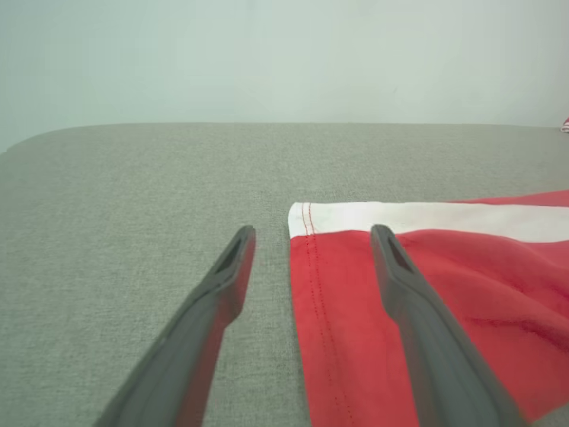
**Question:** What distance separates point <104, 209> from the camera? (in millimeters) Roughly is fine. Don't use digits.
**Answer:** Two hundred fifty-nine millimetres.

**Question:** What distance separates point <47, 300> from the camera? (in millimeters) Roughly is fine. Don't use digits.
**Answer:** One hundred ninety-two millimetres.

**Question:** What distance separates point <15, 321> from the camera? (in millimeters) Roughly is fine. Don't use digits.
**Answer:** One hundred eighty-three millimetres.

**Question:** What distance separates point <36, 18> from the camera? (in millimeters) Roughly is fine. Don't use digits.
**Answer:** Four hundred eighty-three millimetres.

